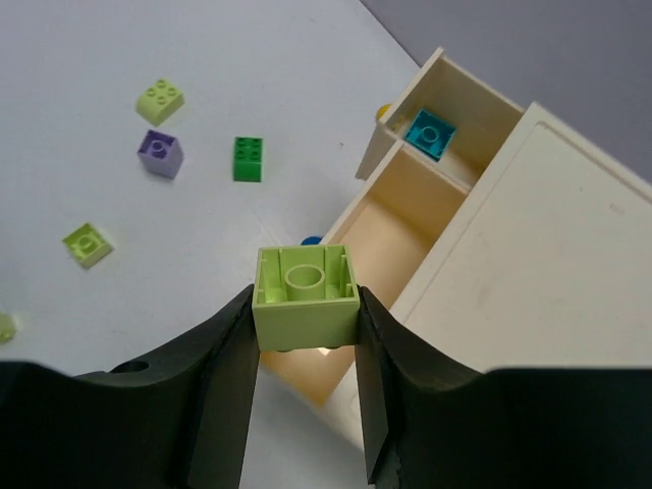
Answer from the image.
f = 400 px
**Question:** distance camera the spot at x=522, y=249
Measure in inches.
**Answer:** 8.8

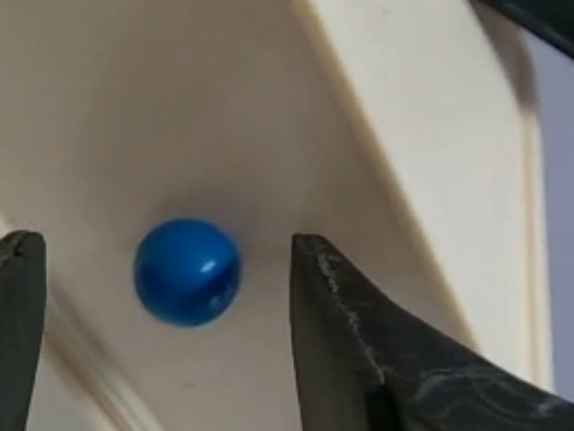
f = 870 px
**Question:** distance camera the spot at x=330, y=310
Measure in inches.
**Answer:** 4.3

